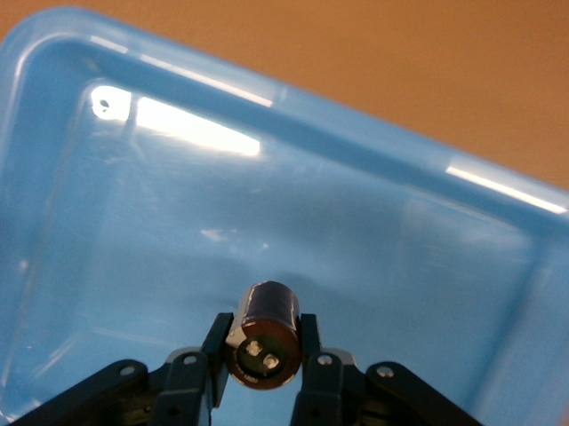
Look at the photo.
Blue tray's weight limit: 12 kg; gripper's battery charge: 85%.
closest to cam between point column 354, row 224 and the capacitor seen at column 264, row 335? The capacitor seen at column 264, row 335
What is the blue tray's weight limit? 12 kg
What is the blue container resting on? The blue container is on an orange-brown surface.
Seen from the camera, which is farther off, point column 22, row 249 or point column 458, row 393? Point column 458, row 393
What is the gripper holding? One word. Capacitor
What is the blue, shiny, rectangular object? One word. Tray
